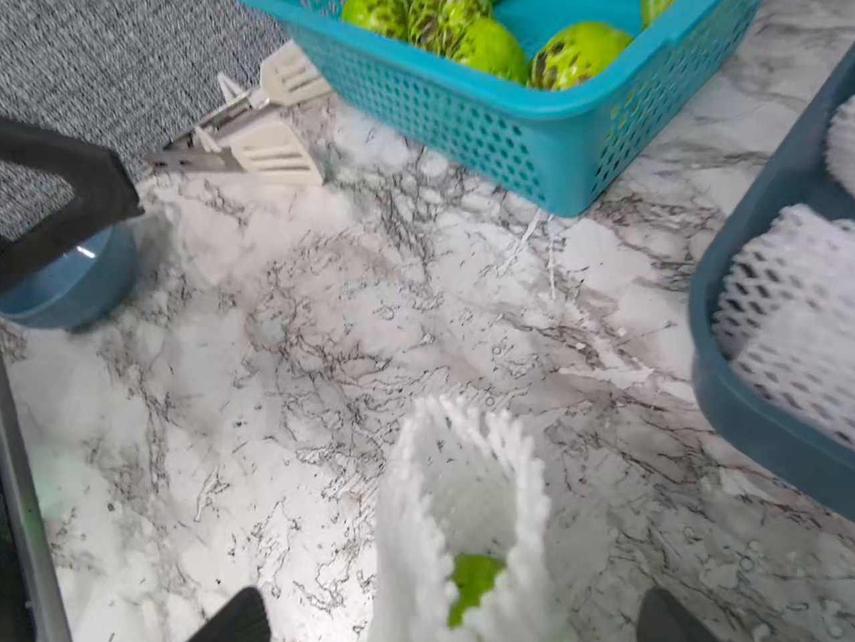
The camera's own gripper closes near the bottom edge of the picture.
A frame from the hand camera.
Check the distance from my fingertips to the small blue bowl at (x=81, y=284).

It's 41.5cm.

How much space is there between your fingertips and the fruit at (x=584, y=47)?

About 28.2cm from the fruit at (x=584, y=47).

